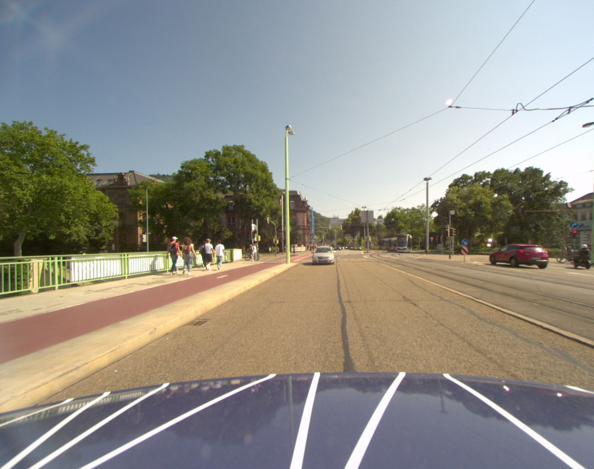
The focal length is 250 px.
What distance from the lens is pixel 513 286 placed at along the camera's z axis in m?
8.24

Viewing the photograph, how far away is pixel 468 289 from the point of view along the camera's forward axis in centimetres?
802

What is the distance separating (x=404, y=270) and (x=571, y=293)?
7.39m

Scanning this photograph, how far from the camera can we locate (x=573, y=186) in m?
49.8

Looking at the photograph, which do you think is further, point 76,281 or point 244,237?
point 244,237

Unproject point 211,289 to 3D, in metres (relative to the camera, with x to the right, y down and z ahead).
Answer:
(-2.93, 1.91, 8.96)

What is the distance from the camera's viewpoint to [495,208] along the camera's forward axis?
40514 mm

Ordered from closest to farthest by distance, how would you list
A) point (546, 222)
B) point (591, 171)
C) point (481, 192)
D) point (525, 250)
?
1. point (525, 250)
2. point (591, 171)
3. point (481, 192)
4. point (546, 222)

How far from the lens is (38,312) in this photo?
20.2 ft

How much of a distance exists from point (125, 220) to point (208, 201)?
102 feet

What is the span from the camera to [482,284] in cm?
881

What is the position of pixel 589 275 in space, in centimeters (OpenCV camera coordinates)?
(1472, 203, 1131)

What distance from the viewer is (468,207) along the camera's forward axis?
44007 mm

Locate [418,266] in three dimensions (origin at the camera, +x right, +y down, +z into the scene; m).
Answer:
(8.31, 2.16, 16.39)

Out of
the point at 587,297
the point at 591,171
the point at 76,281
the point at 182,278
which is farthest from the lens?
the point at 591,171

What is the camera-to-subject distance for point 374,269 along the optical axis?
14.9 m

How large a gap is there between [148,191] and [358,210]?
180ft

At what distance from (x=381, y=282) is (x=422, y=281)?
167 cm

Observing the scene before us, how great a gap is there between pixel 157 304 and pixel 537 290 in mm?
11387

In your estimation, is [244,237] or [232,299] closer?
[232,299]

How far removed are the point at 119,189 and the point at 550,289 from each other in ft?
244

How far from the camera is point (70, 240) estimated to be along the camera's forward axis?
4565 cm

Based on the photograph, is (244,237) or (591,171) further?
(244,237)
